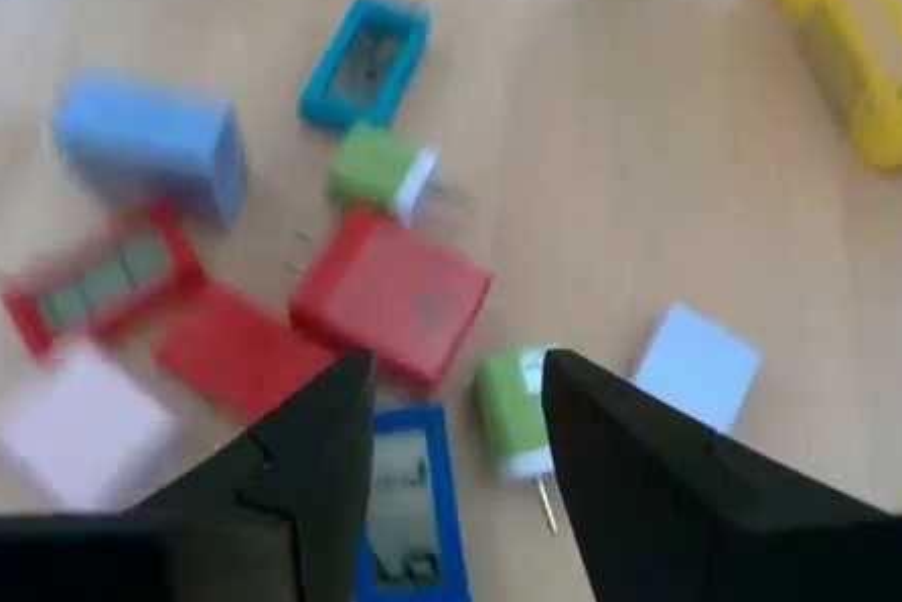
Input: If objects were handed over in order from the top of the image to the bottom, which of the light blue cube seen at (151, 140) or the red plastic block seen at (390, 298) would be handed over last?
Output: the red plastic block
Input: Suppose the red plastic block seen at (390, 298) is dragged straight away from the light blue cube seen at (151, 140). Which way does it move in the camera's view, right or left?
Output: right
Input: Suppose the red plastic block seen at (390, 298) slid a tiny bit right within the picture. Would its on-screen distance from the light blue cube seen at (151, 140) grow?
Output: yes
